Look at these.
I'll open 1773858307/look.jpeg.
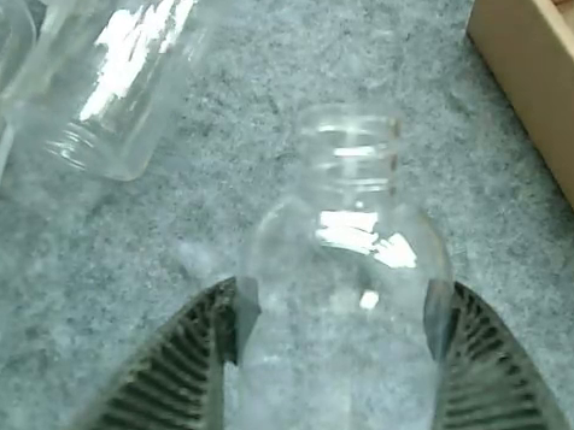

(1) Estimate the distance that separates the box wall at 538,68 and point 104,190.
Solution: 0.142 metres
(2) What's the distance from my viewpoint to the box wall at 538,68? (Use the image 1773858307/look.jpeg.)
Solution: 0.162 metres
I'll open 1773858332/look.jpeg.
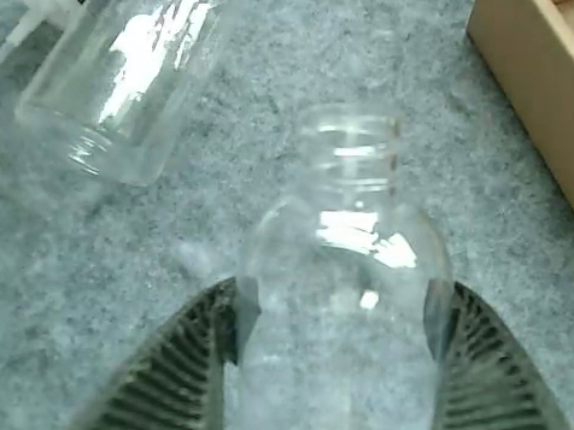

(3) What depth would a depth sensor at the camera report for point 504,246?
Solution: 0.170 metres
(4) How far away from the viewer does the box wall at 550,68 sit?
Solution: 0.155 metres
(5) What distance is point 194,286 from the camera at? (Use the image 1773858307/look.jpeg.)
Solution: 0.168 metres
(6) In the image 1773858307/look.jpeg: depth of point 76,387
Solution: 0.160 metres
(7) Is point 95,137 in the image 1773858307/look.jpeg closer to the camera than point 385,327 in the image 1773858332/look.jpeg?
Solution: no
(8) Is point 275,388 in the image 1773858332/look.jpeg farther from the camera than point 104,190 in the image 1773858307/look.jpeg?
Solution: no
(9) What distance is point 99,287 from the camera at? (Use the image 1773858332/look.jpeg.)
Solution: 0.169 metres
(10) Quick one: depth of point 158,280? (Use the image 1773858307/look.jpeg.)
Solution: 0.169 metres
